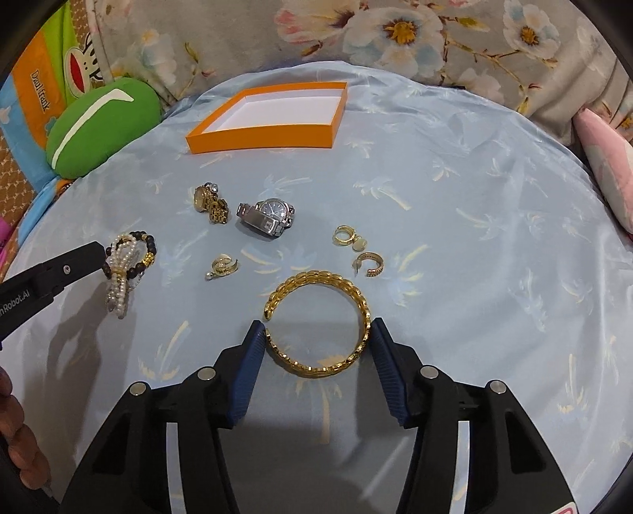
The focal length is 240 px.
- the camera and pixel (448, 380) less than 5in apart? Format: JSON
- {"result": true}
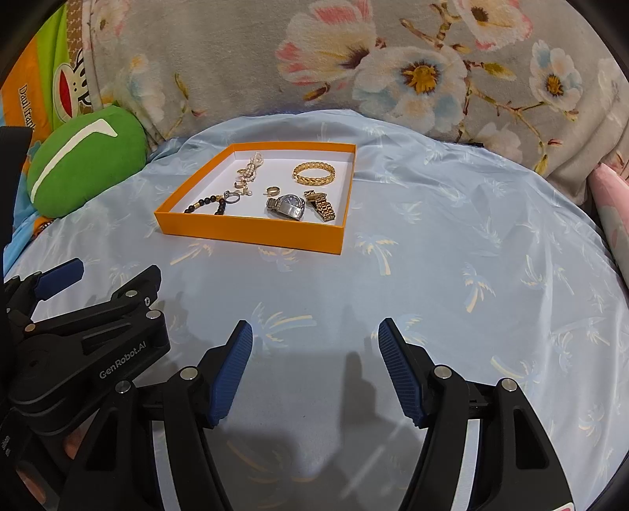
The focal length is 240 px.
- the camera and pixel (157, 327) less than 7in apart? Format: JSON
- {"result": true}
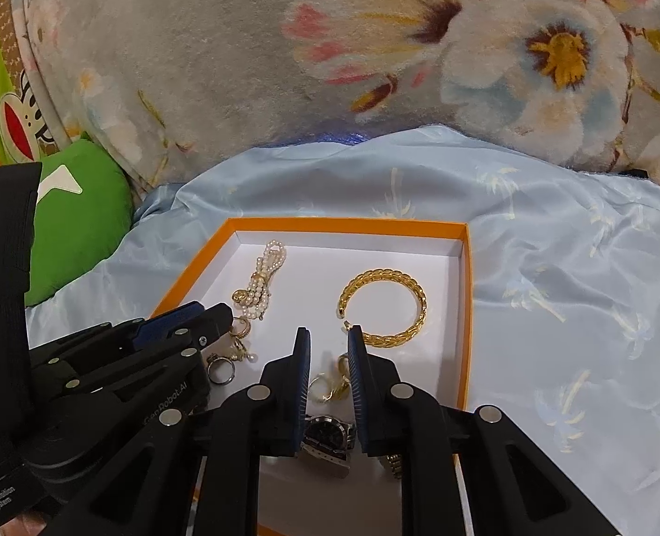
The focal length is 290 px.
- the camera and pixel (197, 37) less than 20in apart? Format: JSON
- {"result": true}
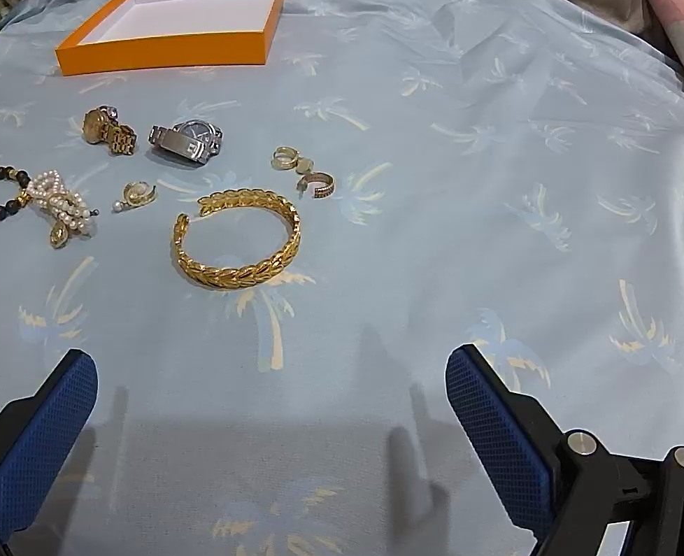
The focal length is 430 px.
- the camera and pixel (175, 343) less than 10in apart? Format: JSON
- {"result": true}
